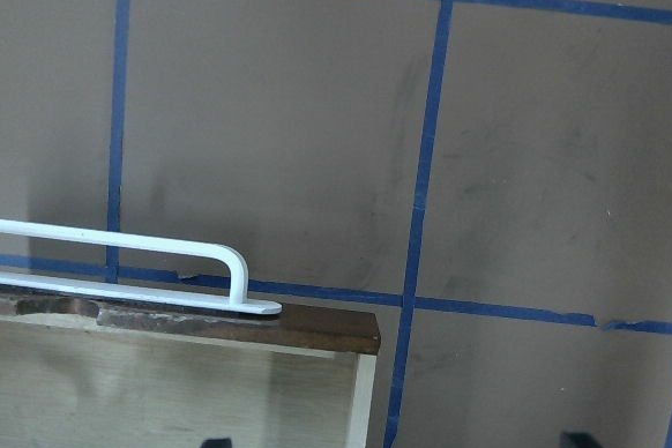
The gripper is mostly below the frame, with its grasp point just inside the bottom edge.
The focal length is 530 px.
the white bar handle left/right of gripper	left
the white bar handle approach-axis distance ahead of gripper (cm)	13
